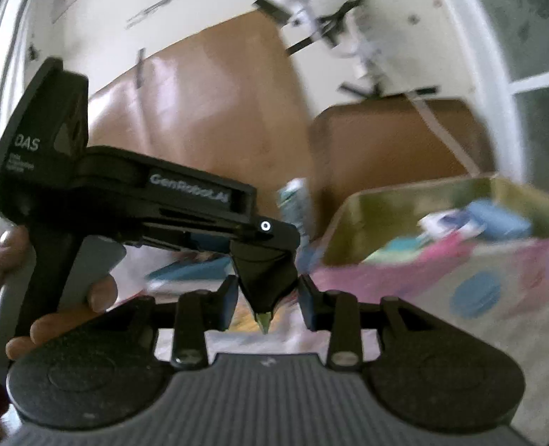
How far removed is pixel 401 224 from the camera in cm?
44.5

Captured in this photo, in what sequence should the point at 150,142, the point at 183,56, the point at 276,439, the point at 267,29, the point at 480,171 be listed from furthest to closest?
the point at 150,142 → the point at 183,56 → the point at 267,29 → the point at 480,171 → the point at 276,439

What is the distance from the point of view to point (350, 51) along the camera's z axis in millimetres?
400

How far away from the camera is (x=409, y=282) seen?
184mm

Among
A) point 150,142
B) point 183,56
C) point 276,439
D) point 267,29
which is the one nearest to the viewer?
point 276,439

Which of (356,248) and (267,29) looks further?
(267,29)

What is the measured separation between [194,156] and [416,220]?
50.3cm

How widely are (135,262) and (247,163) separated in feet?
1.050

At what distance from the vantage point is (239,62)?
0.504 meters

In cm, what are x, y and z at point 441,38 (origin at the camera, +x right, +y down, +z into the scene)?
(37.3, -40.2, 38.6)

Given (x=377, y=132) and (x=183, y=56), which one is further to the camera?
(x=183, y=56)

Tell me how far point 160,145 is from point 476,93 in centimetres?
77.2

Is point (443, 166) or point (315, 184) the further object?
point (315, 184)

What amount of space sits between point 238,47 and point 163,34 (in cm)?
23.8

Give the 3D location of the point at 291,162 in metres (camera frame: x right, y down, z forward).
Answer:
(0.036, -0.128, 0.544)

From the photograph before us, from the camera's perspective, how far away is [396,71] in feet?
1.444

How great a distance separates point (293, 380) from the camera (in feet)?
0.163

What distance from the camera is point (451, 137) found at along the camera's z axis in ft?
1.315

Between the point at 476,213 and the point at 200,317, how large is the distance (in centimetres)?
40.8

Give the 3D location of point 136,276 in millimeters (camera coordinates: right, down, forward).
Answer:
(-211, 82, 361)

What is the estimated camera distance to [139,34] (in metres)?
0.534

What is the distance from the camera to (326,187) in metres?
0.533
